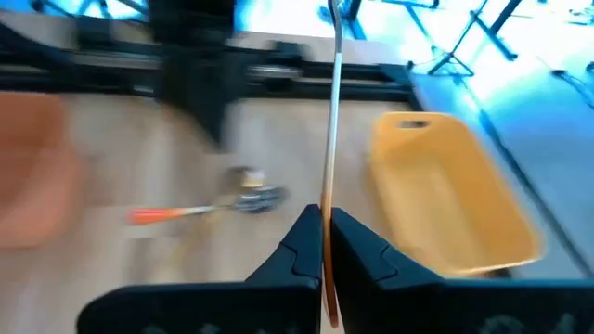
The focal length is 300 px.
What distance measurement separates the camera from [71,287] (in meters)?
0.28

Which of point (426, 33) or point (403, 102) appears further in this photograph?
point (426, 33)

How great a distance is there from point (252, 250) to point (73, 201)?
0.20m

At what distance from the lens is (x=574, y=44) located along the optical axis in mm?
2790

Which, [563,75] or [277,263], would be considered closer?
[277,263]

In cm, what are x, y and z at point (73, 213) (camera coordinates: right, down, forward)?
(-24.0, 4.9, 31.3)

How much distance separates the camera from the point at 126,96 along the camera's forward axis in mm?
417

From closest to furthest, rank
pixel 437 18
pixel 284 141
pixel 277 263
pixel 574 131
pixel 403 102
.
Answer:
pixel 277 263
pixel 284 141
pixel 403 102
pixel 574 131
pixel 437 18

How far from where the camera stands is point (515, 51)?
2.53 m

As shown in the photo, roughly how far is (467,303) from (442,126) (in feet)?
1.31

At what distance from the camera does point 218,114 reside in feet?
0.73

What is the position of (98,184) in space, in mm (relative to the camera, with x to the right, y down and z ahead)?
(-230, 19, 337)

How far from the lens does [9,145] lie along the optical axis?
0.34 meters

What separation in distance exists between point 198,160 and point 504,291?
0.38m

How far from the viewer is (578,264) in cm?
139.8

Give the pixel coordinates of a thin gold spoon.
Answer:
[335,102]

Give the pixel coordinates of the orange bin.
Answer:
(445, 194)

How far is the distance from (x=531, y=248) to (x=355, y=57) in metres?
0.41

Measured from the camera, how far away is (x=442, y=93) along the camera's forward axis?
2010 mm
